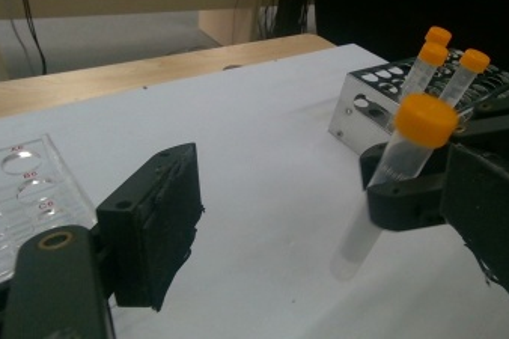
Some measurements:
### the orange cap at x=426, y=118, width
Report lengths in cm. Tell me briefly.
Close to 2.0 cm.

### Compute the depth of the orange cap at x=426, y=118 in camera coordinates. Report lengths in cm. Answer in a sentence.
I'd estimate 11.5 cm.

